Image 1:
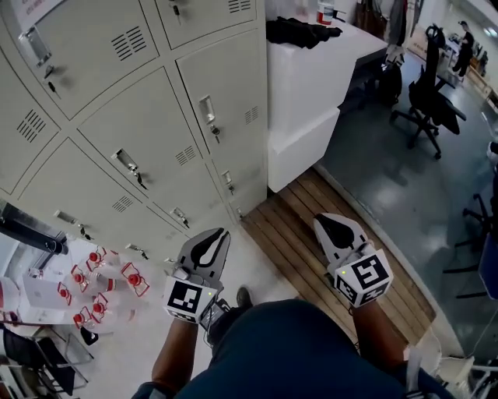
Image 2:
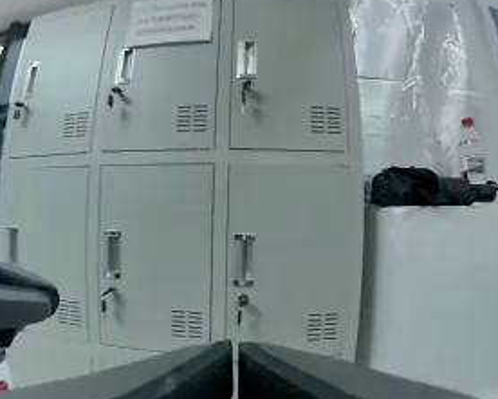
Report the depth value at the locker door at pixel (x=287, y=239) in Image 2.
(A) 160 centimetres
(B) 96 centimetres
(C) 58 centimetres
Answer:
C
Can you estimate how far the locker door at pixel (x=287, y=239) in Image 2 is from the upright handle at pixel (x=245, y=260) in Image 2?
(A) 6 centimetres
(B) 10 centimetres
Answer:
B
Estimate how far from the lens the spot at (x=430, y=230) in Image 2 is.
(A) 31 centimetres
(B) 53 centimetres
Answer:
B
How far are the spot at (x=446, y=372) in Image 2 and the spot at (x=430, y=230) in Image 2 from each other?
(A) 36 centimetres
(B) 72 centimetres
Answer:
A
